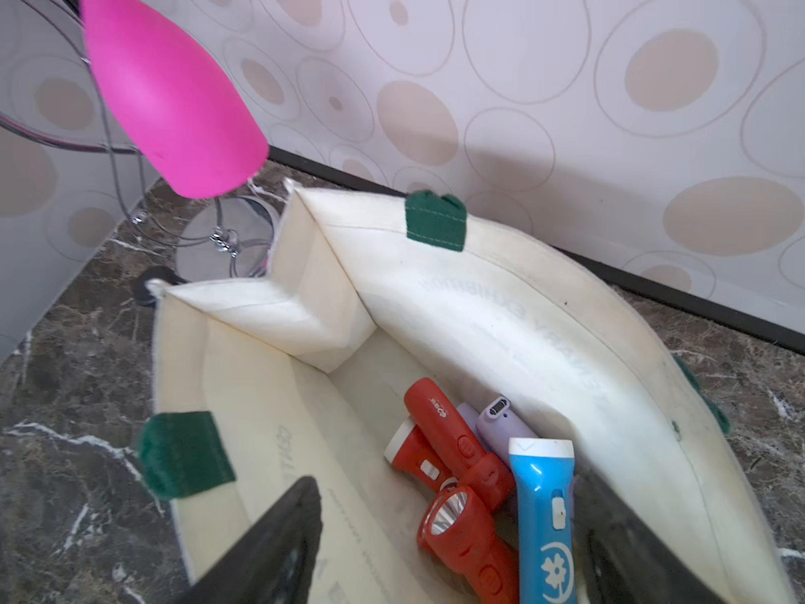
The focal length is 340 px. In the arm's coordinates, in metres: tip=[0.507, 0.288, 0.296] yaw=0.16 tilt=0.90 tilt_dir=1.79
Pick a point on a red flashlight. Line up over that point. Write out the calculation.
Red flashlight: at (476, 466)
Where the gripper would land: (464, 475)
Error right in the picture ≈ 0.009 m
Error up in the picture ≈ 0.007 m
Picture right, in the arm's axes = (cos(yaw), sin(yaw)) = (cos(0.16), sin(0.16)) = (0.987, 0.159)
Picture up, in the arm's axes = (-sin(yaw), cos(yaw)) = (-0.159, 0.987)
Move = error right · picture right + error up · picture up = 0.009 · (0.987, 0.159) + 0.007 · (-0.159, 0.987) = (0.008, 0.008) m
New position = tip + move = (0.507, 0.288) + (0.008, 0.008) = (0.515, 0.296) m
Distance to move = √(0.008² + 0.008²) = 0.011 m
Lined up before the move (within 0.02 m)? 0.011 < 0.02, so yes
